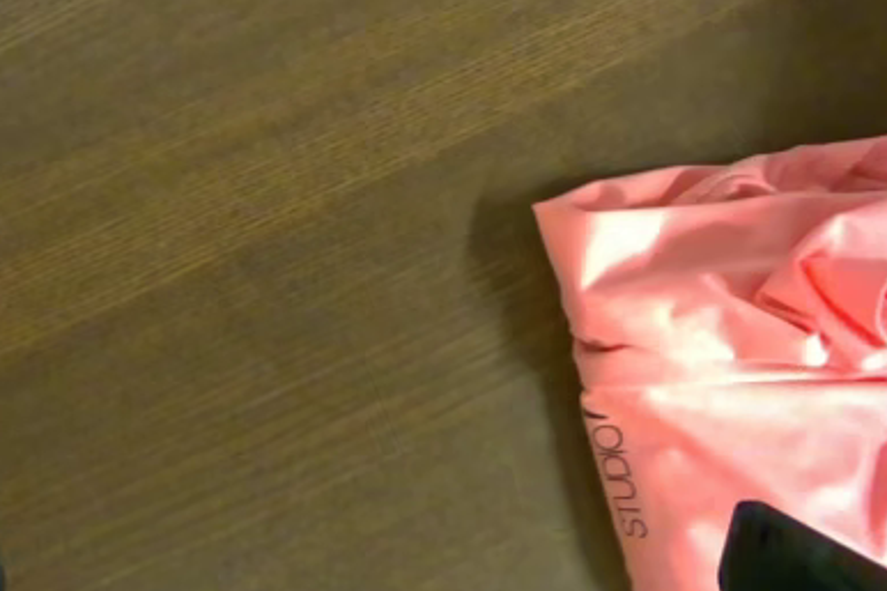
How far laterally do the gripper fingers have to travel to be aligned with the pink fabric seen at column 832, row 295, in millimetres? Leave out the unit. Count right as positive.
156

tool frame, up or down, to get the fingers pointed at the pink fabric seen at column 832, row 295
down

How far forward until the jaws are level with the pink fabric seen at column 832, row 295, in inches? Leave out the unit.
6.0

